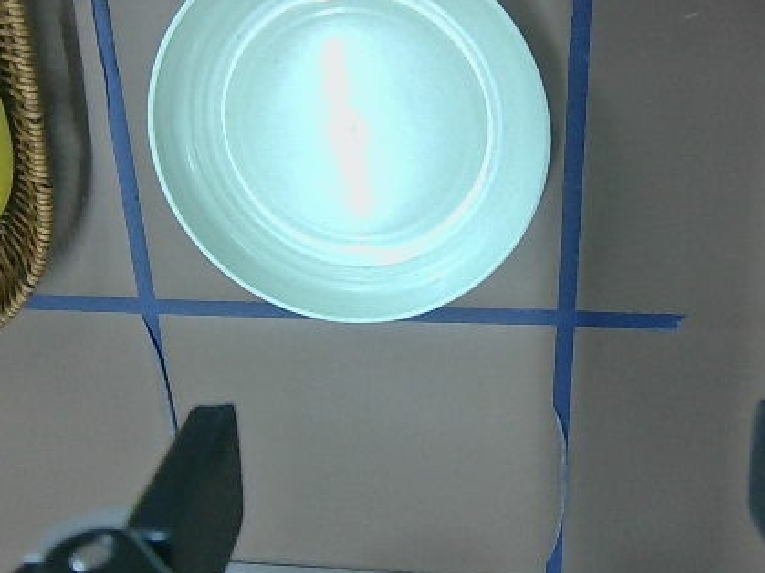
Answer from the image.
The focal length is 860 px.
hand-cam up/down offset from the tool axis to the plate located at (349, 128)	Up by 2.5 cm
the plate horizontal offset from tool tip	Left by 5.9 cm
